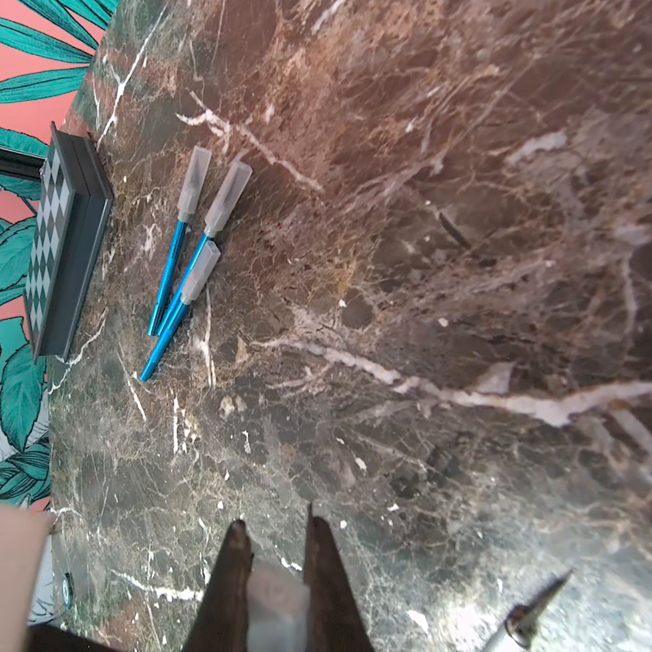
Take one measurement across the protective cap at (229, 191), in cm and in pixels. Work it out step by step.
Real size: about 4.7 cm
Opposite edges: (207, 235), (244, 164)
Size in pixels = sqrt((244 - 207)^2 + (235 - 164)^2) = 80 px
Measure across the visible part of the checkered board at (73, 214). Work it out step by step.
Real size: about 25.3 cm
Opposite edges: (54, 354), (84, 136)
Size in pixels = sqrt((84 - 54)^2 + (354 - 136)^2) = 220 px
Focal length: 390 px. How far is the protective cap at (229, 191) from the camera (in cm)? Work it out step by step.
Depth = focal length * real size / size in pixels = 390 * 4.7 / 80 = 22.9 cm
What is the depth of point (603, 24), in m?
0.108
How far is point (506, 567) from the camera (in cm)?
12.4
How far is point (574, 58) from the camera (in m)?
0.113
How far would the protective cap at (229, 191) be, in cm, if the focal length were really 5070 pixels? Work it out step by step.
Depth = focal length * real size / size in pixels = 5070 * 4.7 / 80 = 297.9 cm
